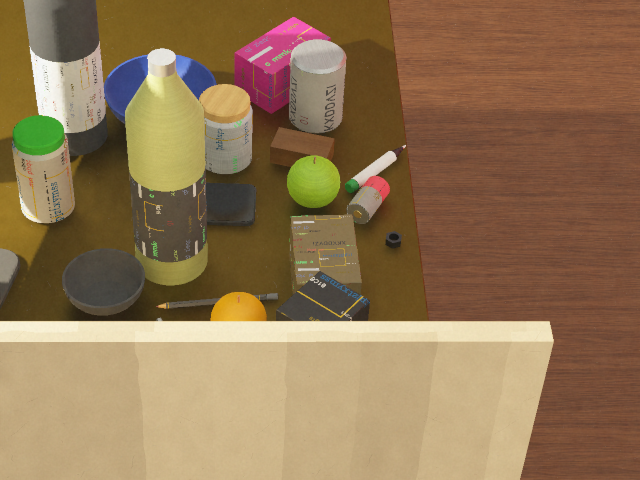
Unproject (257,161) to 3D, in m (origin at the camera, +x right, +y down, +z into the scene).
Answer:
(-0.084, -0.105, 1.821)

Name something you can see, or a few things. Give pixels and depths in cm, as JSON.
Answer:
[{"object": "battery", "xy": [368, 199], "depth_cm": 173.0}, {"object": "block", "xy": [299, 146], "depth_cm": 180.2}]

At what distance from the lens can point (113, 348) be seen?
100.5cm

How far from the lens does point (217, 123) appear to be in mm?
1737

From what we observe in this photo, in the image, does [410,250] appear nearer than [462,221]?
Yes

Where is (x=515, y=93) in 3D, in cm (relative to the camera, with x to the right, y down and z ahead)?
(46.6, -34.9, 324.5)

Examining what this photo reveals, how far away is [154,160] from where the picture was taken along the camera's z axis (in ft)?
4.96

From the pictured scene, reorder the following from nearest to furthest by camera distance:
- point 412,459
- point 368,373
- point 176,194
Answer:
point 368,373 < point 412,459 < point 176,194

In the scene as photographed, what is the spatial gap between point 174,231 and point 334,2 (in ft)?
2.10

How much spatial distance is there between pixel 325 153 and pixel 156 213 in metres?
0.31

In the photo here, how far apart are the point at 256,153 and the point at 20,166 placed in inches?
13.03

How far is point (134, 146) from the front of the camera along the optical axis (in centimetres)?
151.5

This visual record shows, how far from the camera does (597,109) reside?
3.21 meters

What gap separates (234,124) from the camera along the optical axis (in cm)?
173.9

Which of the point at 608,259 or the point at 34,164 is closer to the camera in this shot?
the point at 34,164

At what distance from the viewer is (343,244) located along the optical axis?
63.76 inches

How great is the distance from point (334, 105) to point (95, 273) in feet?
1.35

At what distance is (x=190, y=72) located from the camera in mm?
1897
